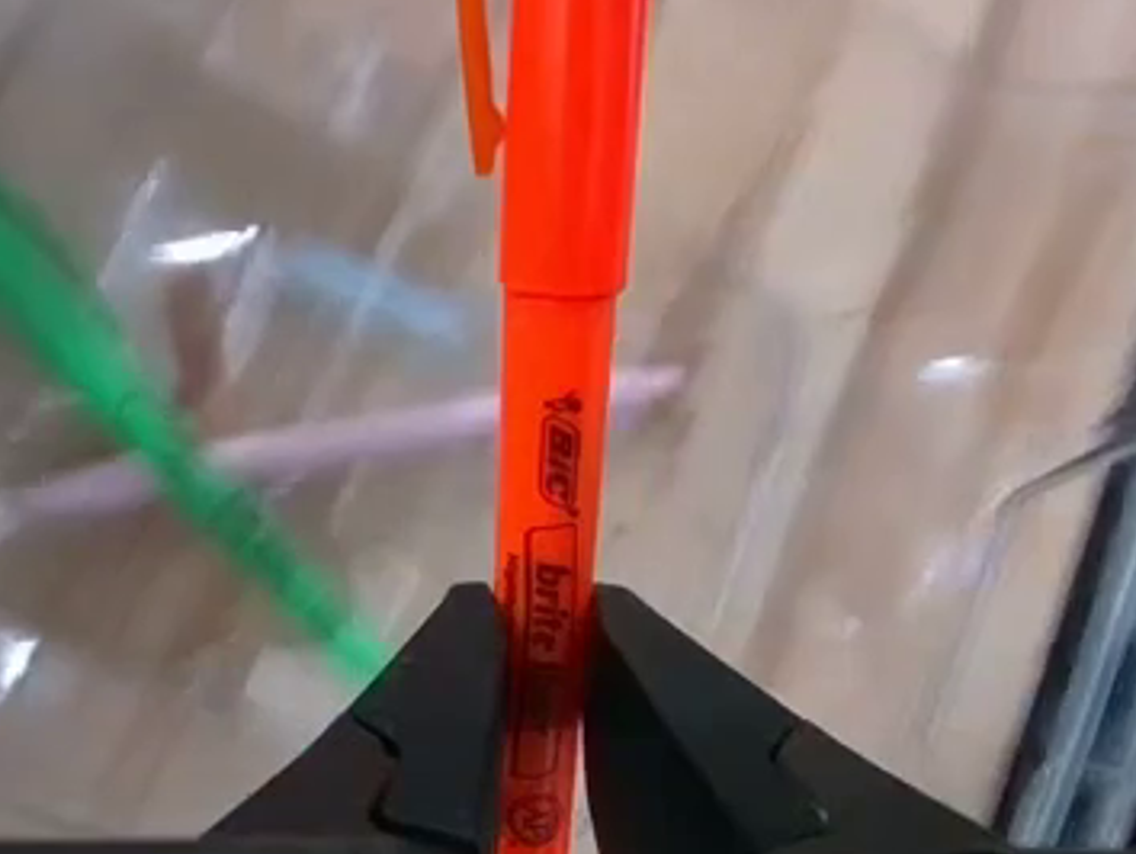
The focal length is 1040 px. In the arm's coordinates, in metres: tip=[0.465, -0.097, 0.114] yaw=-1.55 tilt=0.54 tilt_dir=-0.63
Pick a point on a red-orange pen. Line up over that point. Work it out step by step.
Red-orange pen: at (566, 126)
Going straight down, the gripper lands at: (315, 586)
Error right in the image ≈ -0.011 m (measured in the arm's xy plane; from this camera angle, the point appears right of the landing spot)
Error up in the image ≈ 0.044 m
Image right, in the arm's axes = (cos(yaw), sin(yaw)) = (cos(-1.55), sin(-1.55)) = (0.021, -1.000)
Image up, in the arm's axes = (-sin(yaw), cos(yaw)) = (1.000, 0.021)
Move = error right × image right + error up × image up = -0.011 × (0.021, -1.000) + 0.044 × (1.000, 0.021) = (0.044, 0.012) m
Target = tip + move = (0.465, -0.097) + (0.044, 0.012) = (0.509, -0.085) m
Length of the move = √(0.044² + 0.012²) = 0.046 m
Lined up already (within 0.02 m)? 0.046 ≥ 0.02, so no
